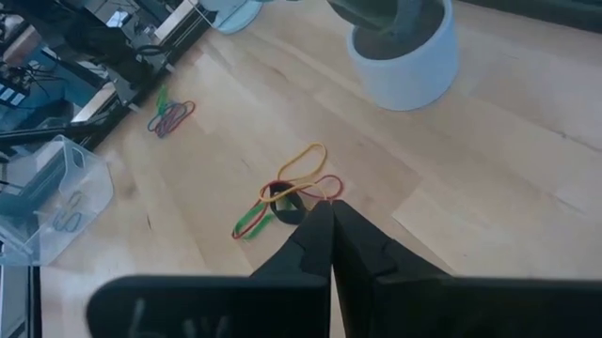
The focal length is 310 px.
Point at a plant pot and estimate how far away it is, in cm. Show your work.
Position in the image: (406, 80)
Endpoints: (360, 76), (456, 45)
Size in pixels = √((456 - 360)² + (76 - 45)²) = 101 px
Physical size ≈ 9.2 cm
Depth = focal length · physical size / size in pixels = 310 · 9.2 / 101 = 28.2 cm
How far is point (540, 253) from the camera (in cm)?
22.0
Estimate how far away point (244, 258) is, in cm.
33.8
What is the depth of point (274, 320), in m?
0.03
